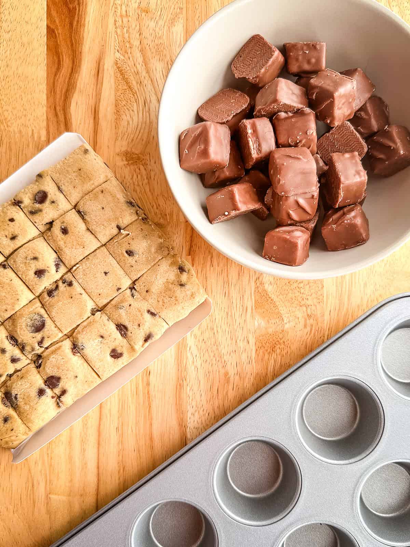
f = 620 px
### Give me the width of the chocolate candy piece at pixel 332,97, please. [cm] Round it. Spell it out.
Three centimetres.

### depth of the chocolate candy piece at pixel 332,97
[cm] Round it. Spell it out.
Thirty-nine centimetres.

### For my lab report, what is the width of the muffin pan cavity at pixel 257,481? [cm] Round it. Spell it out.
Seven centimetres.

